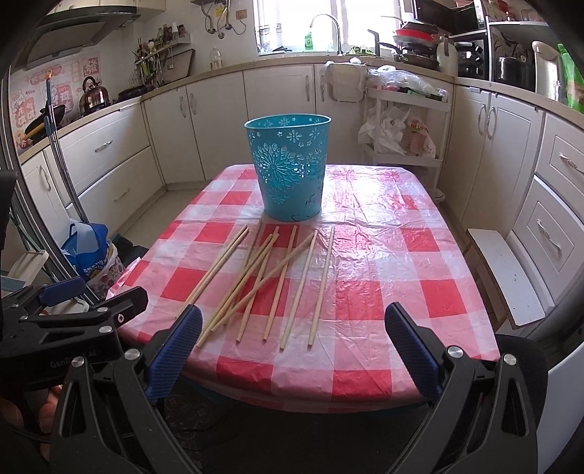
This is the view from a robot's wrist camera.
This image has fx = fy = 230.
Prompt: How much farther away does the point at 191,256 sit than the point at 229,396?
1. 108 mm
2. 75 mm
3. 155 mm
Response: 1.

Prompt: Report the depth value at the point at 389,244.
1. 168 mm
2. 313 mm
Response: 2.

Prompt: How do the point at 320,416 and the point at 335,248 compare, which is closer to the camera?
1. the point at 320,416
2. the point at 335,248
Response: 2.

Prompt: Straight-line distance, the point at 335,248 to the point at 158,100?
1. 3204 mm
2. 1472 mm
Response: 2.

